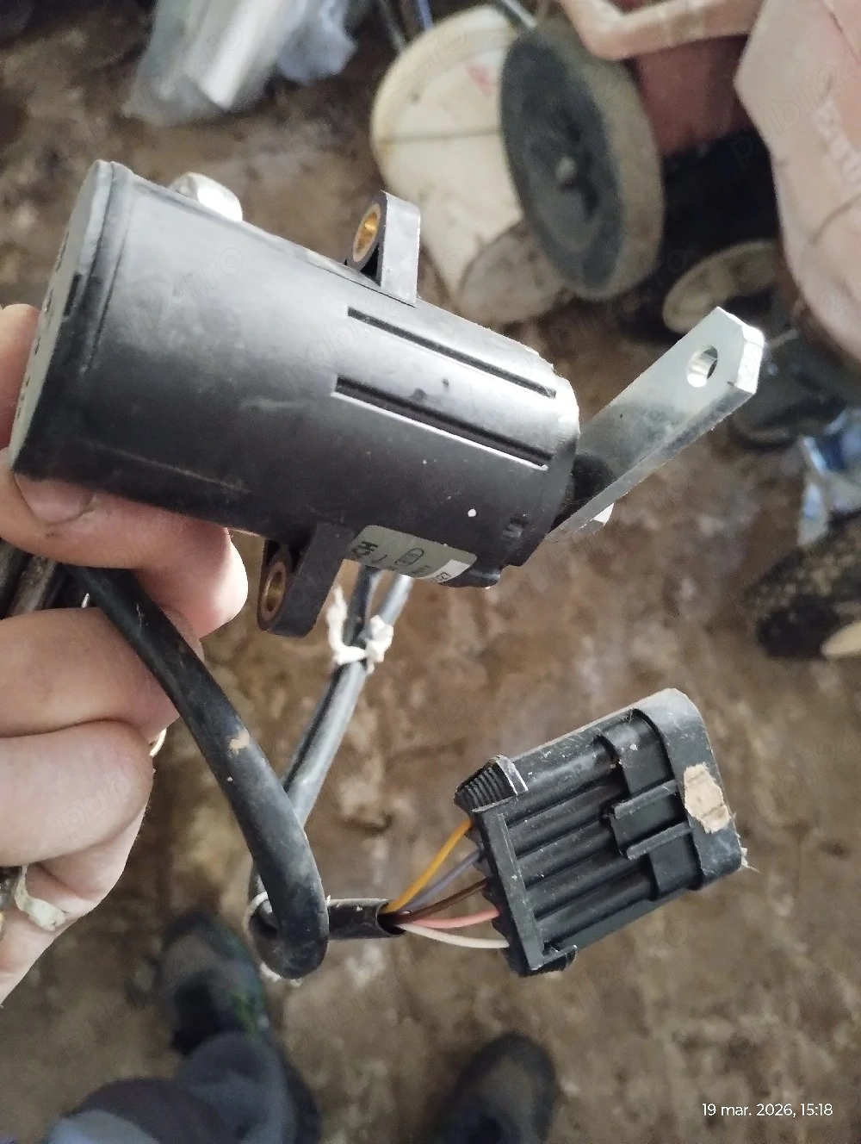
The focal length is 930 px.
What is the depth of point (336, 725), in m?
0.25
